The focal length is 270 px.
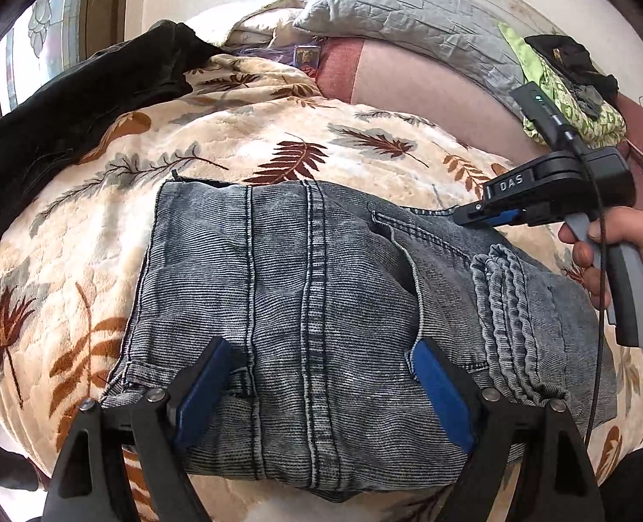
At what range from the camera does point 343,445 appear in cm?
8.0

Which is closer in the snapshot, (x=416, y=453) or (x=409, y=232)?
(x=416, y=453)

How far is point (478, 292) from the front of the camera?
17.1 centimetres

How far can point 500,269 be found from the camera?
18.0cm

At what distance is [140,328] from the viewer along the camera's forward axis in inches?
4.05

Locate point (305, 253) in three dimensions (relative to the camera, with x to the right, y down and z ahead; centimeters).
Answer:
(-0.8, -0.4, 13.1)

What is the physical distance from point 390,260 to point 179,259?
0.367ft

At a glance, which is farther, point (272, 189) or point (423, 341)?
point (272, 189)

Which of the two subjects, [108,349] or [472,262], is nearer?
[108,349]

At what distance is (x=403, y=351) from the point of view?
11.0cm

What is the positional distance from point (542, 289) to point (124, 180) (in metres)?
0.402

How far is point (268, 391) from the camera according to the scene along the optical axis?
3.58 inches

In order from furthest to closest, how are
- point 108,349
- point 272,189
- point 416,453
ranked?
point 272,189 → point 108,349 → point 416,453

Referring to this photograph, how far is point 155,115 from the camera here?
27.1 centimetres

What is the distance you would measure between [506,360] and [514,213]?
146mm

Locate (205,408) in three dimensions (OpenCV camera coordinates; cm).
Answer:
(-3.9, 4.9, 7.2)

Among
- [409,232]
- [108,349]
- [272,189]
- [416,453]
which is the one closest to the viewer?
[416,453]

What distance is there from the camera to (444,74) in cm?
46.1

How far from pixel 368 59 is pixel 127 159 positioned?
54.0 cm

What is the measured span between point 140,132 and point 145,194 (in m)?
0.144

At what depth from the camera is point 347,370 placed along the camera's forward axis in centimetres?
10.2

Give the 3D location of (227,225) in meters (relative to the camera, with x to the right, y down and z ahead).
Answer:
(-0.052, -0.020, 0.140)

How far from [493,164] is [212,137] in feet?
1.752
